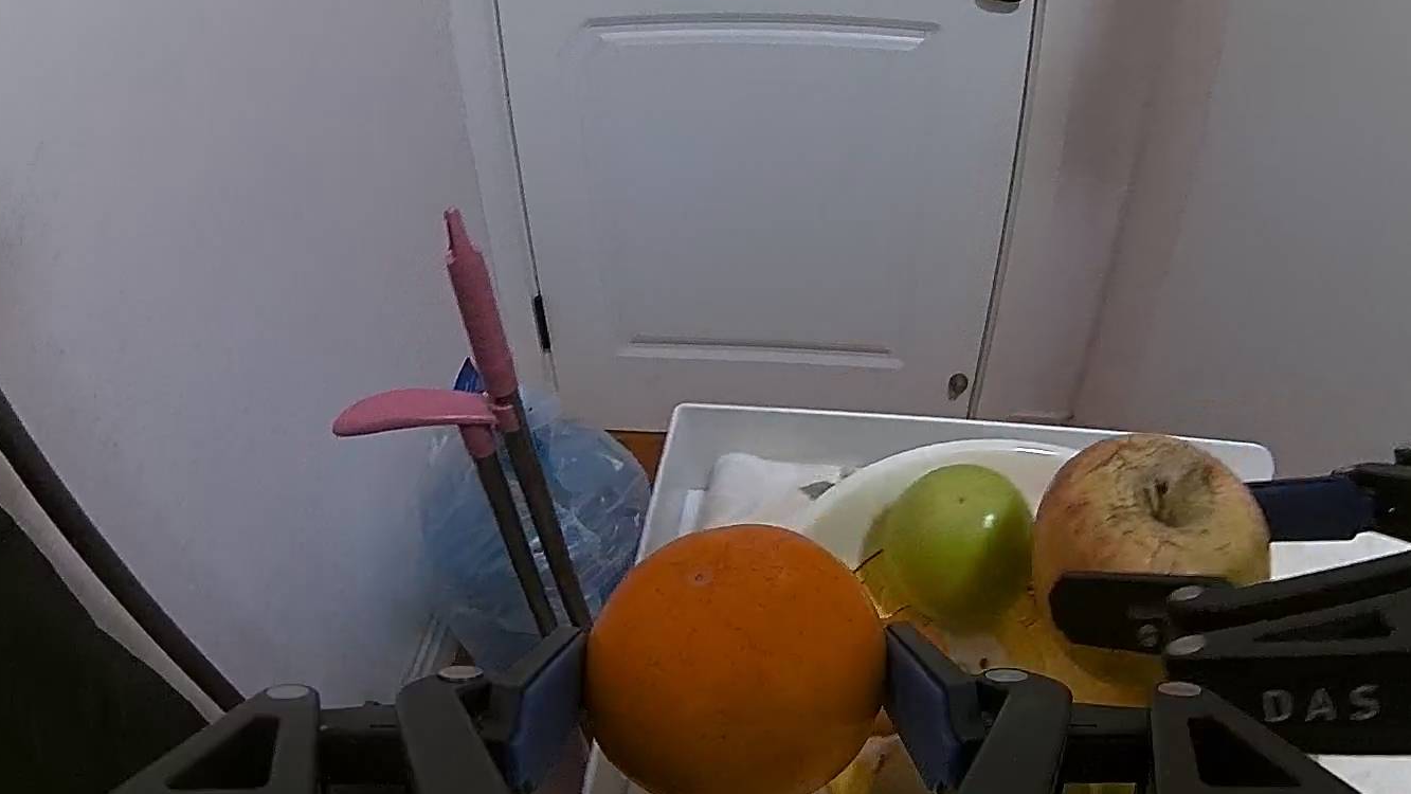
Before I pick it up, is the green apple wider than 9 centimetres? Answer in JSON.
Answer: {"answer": false}
